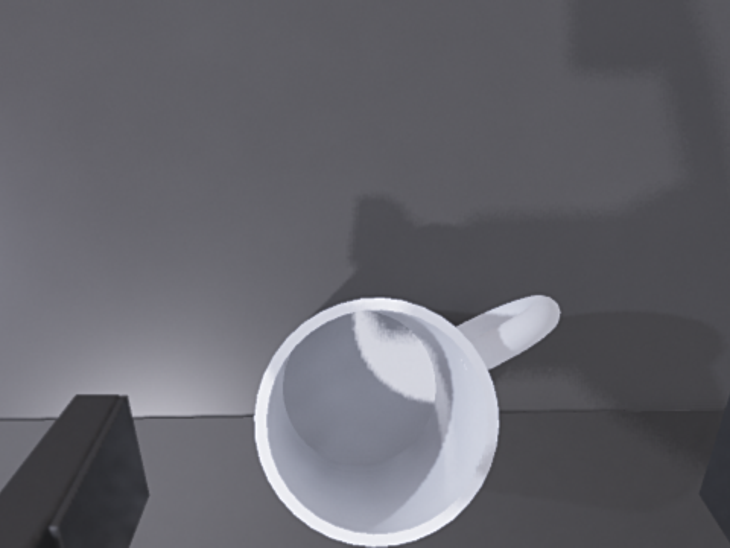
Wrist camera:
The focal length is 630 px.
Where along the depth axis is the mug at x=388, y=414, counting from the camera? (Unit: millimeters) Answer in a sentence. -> The distance between the lens and the mug at x=388, y=414 is 249 millimetres.
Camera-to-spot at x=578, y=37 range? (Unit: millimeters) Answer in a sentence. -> From the look of it, the spot at x=578, y=37 is 271 millimetres from the camera.
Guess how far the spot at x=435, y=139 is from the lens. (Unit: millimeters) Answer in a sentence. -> Measured from the camera, the spot at x=435, y=139 is 264 millimetres away.
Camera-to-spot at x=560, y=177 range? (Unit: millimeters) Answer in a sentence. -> From the viewpoint of this photo, the spot at x=560, y=177 is 266 millimetres away.
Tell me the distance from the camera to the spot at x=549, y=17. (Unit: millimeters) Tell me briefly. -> The spot at x=549, y=17 is at a depth of 271 millimetres.
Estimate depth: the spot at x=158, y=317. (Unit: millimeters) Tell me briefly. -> The depth of the spot at x=158, y=317 is 251 millimetres.
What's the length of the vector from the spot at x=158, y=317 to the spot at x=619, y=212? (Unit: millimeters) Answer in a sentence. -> The direct distance between the spot at x=158, y=317 and the spot at x=619, y=212 works out to 195 millimetres.
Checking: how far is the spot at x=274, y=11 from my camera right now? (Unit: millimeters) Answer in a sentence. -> The z-distance from the camera to the spot at x=274, y=11 is 262 millimetres.
